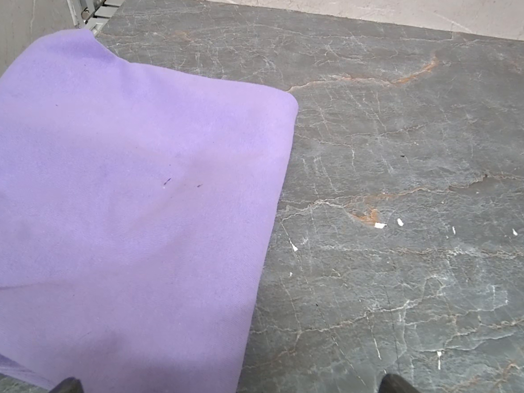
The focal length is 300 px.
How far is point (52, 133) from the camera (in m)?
0.18
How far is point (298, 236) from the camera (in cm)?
18.5
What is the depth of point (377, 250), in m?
0.18
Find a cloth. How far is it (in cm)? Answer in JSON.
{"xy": [76, 254], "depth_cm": 15.5}
